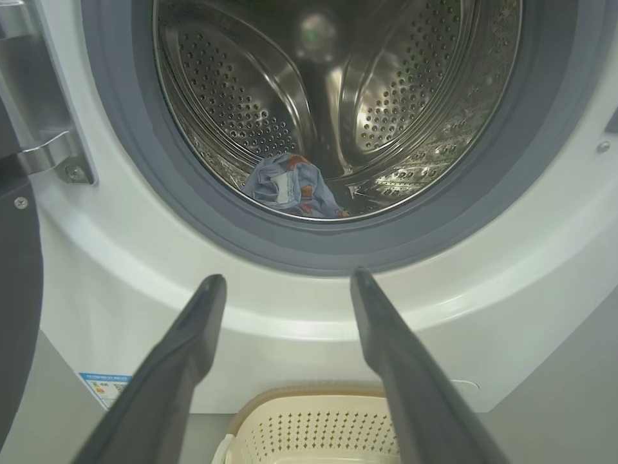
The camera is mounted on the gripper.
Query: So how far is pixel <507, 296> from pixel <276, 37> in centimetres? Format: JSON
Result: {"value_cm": 44.1}
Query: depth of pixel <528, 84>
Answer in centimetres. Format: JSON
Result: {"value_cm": 22.9}
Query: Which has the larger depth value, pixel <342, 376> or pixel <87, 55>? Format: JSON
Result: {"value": "pixel <342, 376>"}
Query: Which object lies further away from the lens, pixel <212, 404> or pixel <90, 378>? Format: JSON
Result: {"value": "pixel <212, 404>"}
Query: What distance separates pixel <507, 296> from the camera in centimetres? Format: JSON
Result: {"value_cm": 31.5}
